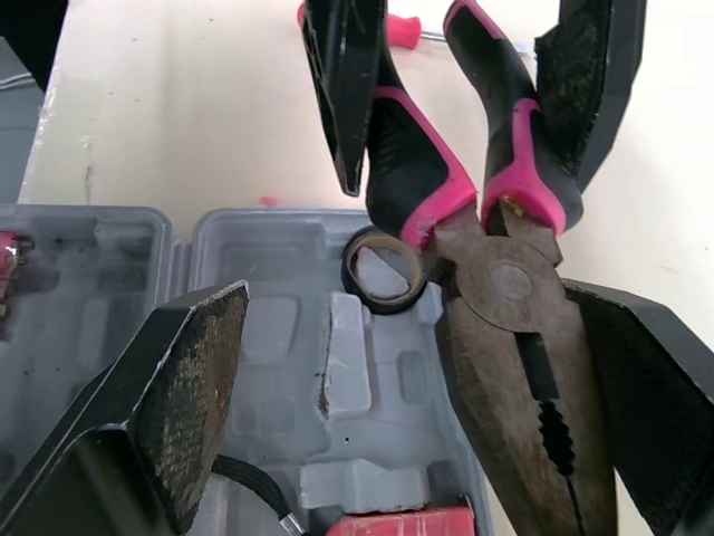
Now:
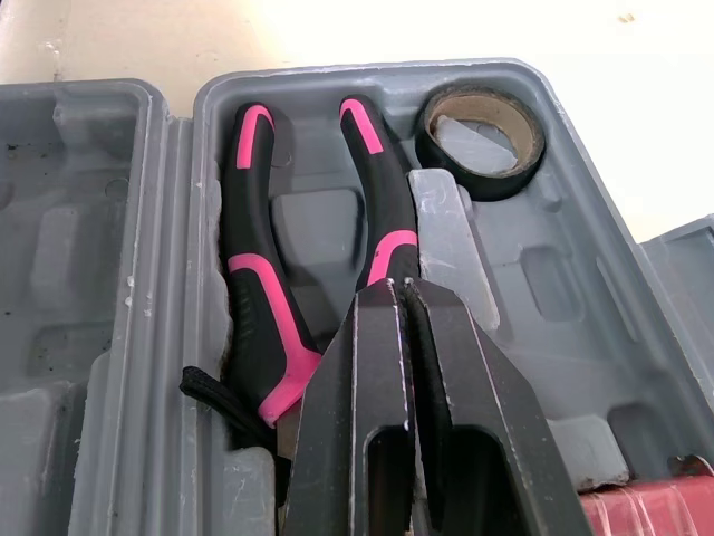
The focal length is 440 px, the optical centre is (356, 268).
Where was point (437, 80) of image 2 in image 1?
[362, 224]
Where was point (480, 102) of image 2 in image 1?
[390, 241]
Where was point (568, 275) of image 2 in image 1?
[423, 374]
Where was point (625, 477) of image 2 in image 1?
[420, 505]
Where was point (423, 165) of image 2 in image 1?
[344, 284]
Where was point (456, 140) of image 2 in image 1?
[369, 268]
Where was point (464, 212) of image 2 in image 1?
[363, 328]
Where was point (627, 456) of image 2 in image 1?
[433, 492]
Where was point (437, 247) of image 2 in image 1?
[340, 352]
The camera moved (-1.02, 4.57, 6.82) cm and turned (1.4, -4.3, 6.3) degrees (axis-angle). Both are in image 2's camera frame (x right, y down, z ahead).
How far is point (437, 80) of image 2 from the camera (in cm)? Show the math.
Same point in image 1: (362, 224)
Lens distortion: small
Without the rotation = (362, 224) rotated by (-1.4, 4.3, -6.3) degrees = (391, 232)
Shift in y = 232 − 80 = 152 px
Pixels from centre = 232 − 268 = -36 px
Depth = (focal length × move down − pixels from centre × move ahead) / shift = (440 × 4.57 − (-36) × 6.82) / 152 = (2010.8 − (-245.52)) / 152 = 2256.32 / 152 = 14.8 cm
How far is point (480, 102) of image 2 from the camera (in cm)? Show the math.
Same point in image 1: (390, 241)
Lens distortion: small
Without the rotation = (390, 241) rotated by (-1.4, 4.3, -6.3) degrees = (421, 246)
Shift in y = 246 − 102 = 144 px
Pixels from centre = 246 − 268 = -22 px
Depth = (focal length × move down − pixels from centre × move ahead) / shift = (440 × 4.57 − (-22) × 6.82) / 144 = (2010.8 − (-150.04)) / 144 = 2160.84 / 144 = 15.0 cm
